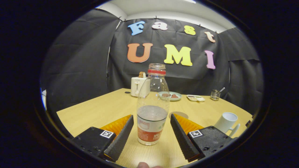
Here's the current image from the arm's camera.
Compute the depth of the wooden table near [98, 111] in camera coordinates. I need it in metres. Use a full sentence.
The wooden table near [98, 111] appears at a camera distance of 0.277 metres.
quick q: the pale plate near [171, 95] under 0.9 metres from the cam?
yes
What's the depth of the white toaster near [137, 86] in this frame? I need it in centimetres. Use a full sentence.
Seen from the camera, the white toaster near [137, 86] lies at a depth of 54.7 centimetres.
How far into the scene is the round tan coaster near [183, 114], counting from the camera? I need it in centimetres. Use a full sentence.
From the lens, the round tan coaster near [183, 114] is about 31.7 centimetres away.
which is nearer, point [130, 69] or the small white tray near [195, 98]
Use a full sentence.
In the comparison between point [130, 69] and the small white tray near [195, 98], the closer to the camera is the small white tray near [195, 98].
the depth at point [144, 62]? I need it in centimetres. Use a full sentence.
The camera is separated from point [144, 62] by 82.4 centimetres.
